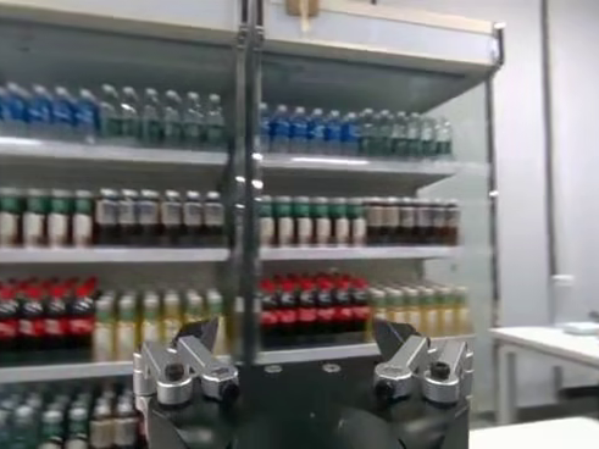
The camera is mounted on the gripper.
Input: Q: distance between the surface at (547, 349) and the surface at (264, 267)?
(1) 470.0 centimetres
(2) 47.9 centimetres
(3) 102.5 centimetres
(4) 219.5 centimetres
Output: (3) 102.5 centimetres
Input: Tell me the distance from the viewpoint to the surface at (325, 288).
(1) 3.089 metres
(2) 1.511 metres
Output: (2) 1.511 metres
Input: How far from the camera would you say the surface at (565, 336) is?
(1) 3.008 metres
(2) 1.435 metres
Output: (2) 1.435 metres
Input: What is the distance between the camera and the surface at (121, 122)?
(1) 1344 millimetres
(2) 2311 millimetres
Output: (1) 1344 millimetres
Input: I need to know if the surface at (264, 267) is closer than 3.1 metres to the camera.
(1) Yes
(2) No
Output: (1) Yes
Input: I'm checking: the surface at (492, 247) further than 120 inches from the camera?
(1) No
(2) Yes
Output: (1) No
